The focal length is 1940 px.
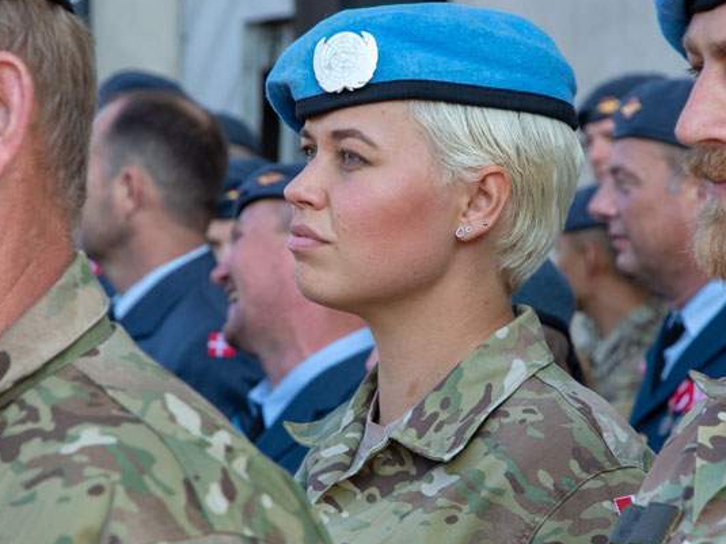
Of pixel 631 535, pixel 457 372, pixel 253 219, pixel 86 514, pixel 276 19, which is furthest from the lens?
pixel 276 19

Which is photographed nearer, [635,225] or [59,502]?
[59,502]

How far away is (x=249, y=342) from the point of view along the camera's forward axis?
17.3 ft

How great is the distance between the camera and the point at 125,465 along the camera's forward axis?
189cm

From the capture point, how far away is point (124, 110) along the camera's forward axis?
667cm

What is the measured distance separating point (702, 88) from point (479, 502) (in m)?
0.81

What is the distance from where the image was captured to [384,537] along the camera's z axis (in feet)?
9.99

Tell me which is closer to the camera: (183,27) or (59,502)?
(59,502)

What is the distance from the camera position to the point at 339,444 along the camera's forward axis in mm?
3334

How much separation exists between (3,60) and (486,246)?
4.88 feet

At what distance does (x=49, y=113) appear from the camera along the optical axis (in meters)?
2.11

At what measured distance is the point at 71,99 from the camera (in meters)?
2.13

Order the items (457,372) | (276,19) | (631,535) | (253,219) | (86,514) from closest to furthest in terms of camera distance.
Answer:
(86,514) → (631,535) → (457,372) → (253,219) → (276,19)

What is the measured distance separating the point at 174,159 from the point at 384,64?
330 centimetres

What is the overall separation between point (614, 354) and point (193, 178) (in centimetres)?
153

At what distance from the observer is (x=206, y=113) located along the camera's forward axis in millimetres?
6768

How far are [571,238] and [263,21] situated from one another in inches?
164

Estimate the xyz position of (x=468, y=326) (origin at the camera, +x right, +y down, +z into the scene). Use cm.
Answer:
(18, 9, 335)

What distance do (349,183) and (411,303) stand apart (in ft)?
0.77

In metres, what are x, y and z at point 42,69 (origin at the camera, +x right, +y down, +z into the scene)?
(-0.34, -0.22, 2.09)

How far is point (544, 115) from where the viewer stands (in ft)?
11.3

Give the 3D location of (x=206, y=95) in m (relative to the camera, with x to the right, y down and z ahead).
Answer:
(-0.88, -1.00, 10.96)

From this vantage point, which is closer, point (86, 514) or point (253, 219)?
point (86, 514)
